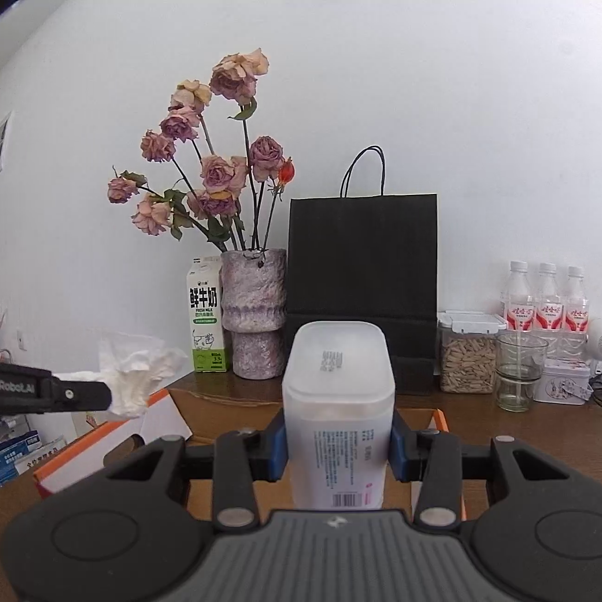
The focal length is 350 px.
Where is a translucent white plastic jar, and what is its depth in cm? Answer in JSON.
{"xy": [337, 394], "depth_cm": 10.3}
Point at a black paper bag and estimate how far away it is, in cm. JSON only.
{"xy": [363, 259], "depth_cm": 54.2}
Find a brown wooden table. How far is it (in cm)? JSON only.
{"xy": [569, 444], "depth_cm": 36.0}
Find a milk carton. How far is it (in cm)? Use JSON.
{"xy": [205, 319], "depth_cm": 64.6}
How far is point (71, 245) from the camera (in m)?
0.836
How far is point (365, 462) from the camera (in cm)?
11.1
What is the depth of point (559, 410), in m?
0.454
